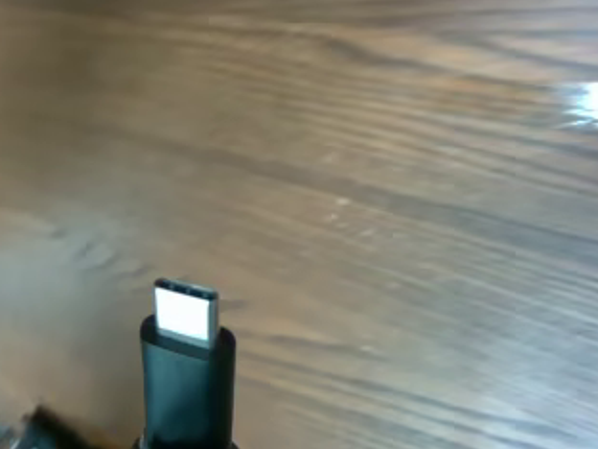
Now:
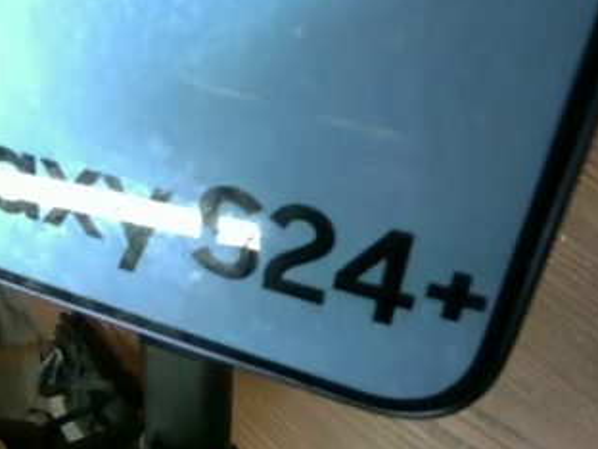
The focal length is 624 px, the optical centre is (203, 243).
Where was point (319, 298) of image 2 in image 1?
out of view
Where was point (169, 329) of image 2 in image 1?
moved
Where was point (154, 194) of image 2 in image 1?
out of view
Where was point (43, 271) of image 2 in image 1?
moved
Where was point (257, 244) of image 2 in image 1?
out of view
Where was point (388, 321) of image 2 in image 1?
out of view
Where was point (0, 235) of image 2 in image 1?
moved
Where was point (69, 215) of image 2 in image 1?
out of view
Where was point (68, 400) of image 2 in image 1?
out of view
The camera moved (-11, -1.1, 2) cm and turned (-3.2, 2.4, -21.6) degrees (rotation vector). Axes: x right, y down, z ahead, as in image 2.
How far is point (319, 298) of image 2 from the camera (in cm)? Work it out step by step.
Same point in image 1: out of view, so can't triangulate
Estimated depth: about 5.4 cm
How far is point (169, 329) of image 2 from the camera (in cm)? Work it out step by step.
Same point in image 1: it moved, so can't triangulate
Estimated depth: about 6.2 cm
